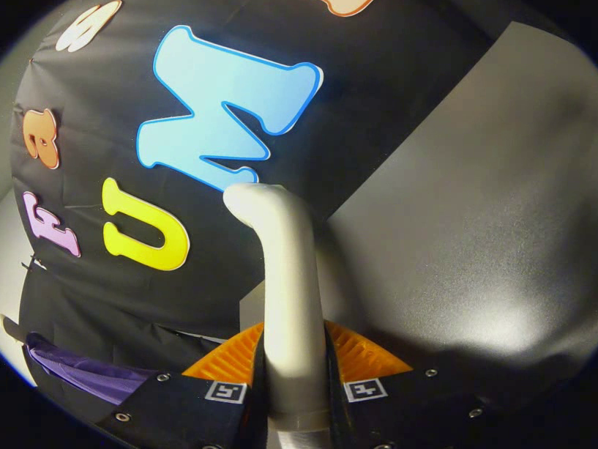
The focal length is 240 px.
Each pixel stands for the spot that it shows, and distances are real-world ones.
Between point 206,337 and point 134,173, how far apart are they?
80.3 cm

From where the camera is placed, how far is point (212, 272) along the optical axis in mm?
673

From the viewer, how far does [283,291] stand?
4.61 inches

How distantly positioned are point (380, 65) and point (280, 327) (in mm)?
437

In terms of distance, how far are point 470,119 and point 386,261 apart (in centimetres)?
11.0

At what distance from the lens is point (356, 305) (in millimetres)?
144

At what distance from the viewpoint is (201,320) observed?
0.835 meters

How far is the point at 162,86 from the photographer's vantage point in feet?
1.067

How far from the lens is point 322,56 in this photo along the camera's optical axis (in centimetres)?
29.8

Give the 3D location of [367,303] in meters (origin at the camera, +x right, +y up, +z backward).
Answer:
(0.042, -0.056, -0.136)

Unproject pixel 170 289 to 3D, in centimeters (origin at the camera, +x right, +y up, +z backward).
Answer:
(-44.4, -26.3, -72.4)

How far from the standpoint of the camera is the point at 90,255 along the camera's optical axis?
24.61 inches

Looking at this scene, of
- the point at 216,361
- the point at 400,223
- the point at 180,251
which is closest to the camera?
the point at 216,361

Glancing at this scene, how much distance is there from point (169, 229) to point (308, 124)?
461 millimetres

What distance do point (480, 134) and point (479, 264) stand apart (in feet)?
0.253

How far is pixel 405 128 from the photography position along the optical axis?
1.226ft

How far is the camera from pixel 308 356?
94 millimetres

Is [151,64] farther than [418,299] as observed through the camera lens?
Yes

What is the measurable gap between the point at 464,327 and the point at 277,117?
1.369 ft

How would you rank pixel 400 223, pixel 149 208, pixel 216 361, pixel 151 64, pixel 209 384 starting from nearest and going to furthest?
pixel 209 384, pixel 216 361, pixel 400 223, pixel 151 64, pixel 149 208

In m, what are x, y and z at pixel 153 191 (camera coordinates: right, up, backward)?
(-0.352, 0.090, -0.501)

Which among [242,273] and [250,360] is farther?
[242,273]

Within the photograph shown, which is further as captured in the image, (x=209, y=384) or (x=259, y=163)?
(x=259, y=163)
